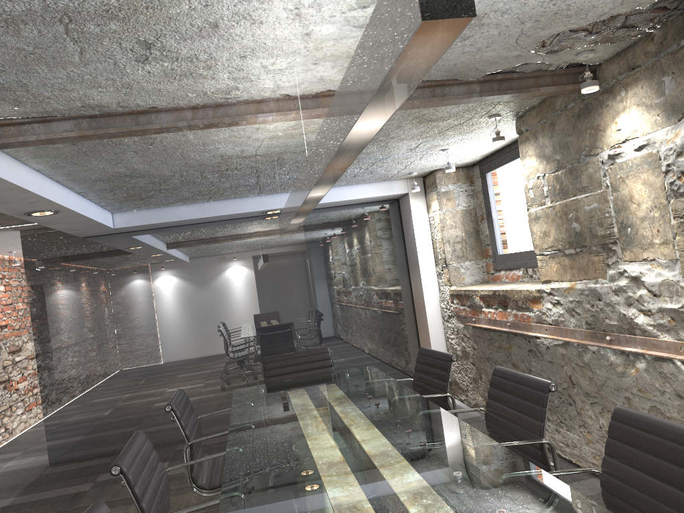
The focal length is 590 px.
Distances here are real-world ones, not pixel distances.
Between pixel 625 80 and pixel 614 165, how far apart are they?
39cm

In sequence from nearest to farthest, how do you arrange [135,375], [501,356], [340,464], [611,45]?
[340,464] → [611,45] → [501,356] → [135,375]

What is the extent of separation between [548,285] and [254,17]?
8.22ft

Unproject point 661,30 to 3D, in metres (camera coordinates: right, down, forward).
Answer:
(1.30, -0.92, 2.41)

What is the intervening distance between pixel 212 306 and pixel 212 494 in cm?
304

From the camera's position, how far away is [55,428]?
5.40m

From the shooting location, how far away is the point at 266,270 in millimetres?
5776

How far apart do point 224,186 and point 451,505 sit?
142 inches

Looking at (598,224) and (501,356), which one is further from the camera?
(501,356)

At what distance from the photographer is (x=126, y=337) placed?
554 cm

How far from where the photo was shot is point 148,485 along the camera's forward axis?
2039 millimetres

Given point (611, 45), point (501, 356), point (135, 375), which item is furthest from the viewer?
point (135, 375)

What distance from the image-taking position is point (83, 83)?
7.08 feet

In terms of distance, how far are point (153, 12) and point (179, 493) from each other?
3376 mm

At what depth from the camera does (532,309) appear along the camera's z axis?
3782 millimetres

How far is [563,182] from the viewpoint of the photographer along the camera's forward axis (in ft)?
10.7

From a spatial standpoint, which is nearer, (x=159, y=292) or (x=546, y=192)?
(x=546, y=192)

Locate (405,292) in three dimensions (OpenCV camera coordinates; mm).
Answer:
(635, 366, 5955)

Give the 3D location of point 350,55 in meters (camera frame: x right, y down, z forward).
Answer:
(0.03, -0.77, 2.26)

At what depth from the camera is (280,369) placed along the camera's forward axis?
410 cm

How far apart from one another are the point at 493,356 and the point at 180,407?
251 cm

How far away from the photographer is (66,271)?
216 inches

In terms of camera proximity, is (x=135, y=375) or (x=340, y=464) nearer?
(x=340, y=464)
